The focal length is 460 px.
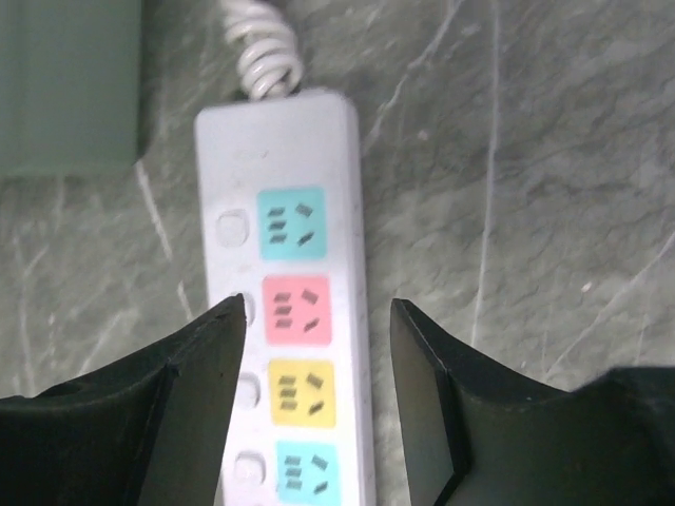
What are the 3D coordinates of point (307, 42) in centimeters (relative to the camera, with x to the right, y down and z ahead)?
(-1.6, -11.2, 24.2)

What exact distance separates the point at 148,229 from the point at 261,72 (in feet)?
0.385

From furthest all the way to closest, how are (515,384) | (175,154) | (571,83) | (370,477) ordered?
(175,154), (370,477), (571,83), (515,384)

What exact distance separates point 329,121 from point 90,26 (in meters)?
0.124

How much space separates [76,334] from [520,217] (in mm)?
278

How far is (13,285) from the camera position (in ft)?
1.000

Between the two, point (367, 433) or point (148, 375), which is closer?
point (148, 375)

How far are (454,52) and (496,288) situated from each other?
0.390 ft

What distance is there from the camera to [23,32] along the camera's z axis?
0.579 ft

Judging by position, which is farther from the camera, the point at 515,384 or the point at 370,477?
the point at 370,477

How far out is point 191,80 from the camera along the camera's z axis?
0.260m

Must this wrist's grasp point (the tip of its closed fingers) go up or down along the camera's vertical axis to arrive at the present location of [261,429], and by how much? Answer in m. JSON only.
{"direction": "down", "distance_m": 0.072}

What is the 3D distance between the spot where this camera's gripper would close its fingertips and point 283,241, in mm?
79

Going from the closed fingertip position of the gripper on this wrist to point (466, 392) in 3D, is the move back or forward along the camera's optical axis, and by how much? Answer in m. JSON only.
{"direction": "back", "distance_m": 0.078}

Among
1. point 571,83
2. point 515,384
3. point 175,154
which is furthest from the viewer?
point 175,154

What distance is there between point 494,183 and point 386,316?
87 mm

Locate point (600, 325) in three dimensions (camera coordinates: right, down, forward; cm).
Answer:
(12.6, 3.5, 21.8)

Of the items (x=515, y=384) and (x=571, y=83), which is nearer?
(x=515, y=384)

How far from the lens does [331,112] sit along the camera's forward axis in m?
0.210

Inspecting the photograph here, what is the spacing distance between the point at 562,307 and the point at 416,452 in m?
0.154

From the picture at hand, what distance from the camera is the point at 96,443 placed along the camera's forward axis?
0.187ft

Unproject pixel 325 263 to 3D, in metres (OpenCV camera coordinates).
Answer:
(-0.006, 0.005, 0.218)

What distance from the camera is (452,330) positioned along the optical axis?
0.772 ft

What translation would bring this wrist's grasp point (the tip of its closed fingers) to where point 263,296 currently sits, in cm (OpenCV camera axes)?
(-3.1, 0.4, 7.8)

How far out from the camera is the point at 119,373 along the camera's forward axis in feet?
0.279

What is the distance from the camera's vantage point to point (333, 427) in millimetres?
224

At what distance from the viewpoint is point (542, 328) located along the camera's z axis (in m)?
0.225
